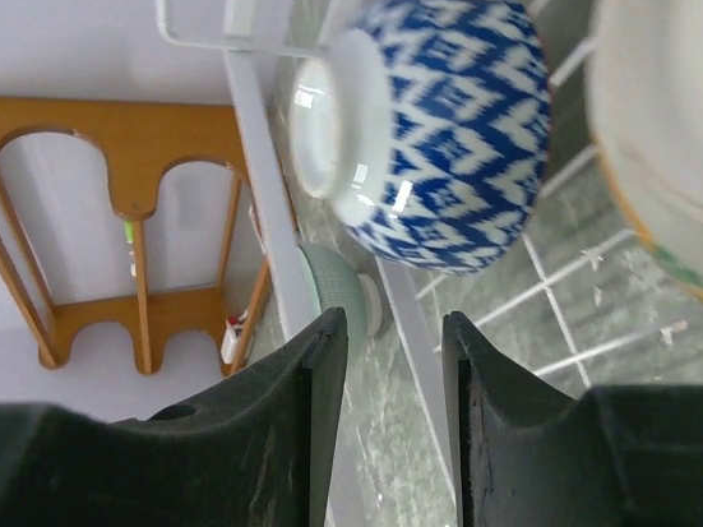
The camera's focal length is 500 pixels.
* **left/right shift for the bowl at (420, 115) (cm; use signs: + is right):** 0.5
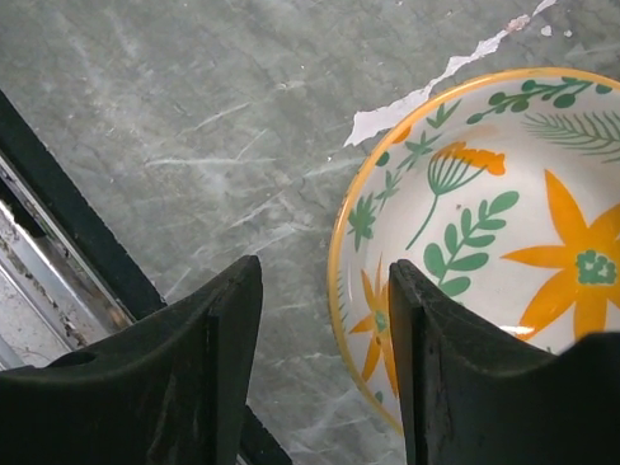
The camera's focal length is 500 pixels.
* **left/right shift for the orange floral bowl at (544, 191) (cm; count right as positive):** 7.8
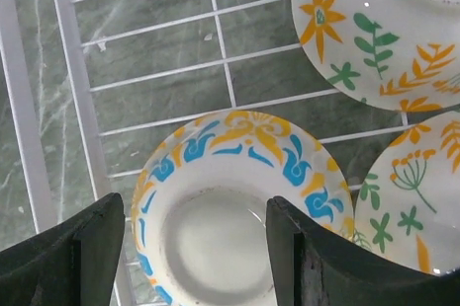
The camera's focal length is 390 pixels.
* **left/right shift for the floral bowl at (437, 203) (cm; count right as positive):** 9.5
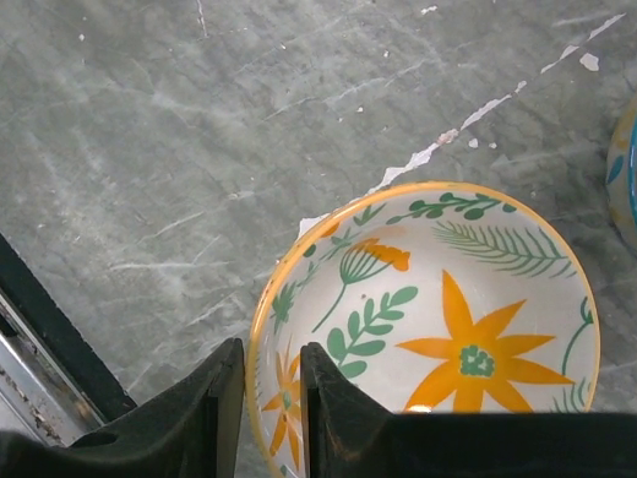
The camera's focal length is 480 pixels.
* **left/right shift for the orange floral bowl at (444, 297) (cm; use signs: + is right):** 6.4
